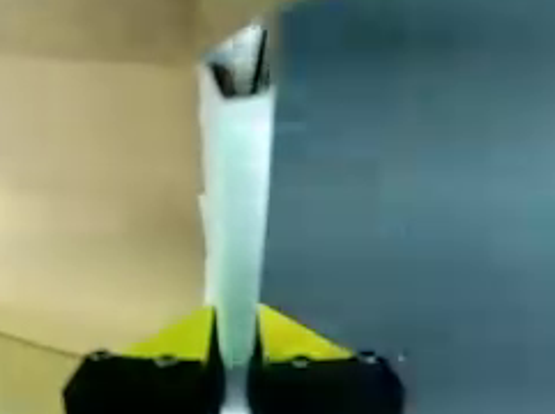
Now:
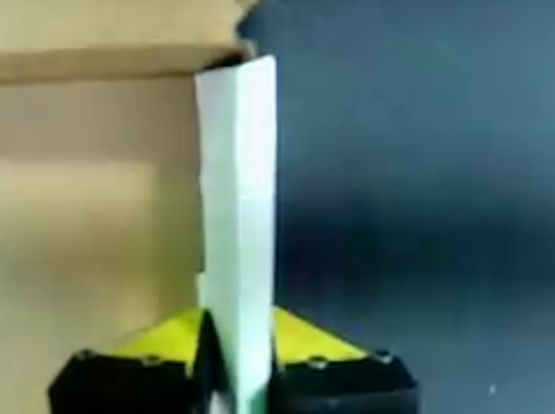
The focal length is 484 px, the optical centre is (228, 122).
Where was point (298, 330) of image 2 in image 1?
on the gripper
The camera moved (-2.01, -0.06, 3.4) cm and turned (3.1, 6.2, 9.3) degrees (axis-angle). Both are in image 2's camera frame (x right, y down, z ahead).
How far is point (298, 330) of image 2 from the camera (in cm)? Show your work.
In image 1: it moves with the camera, so can't triangulate
Depth by eye ≈ 8.7 cm
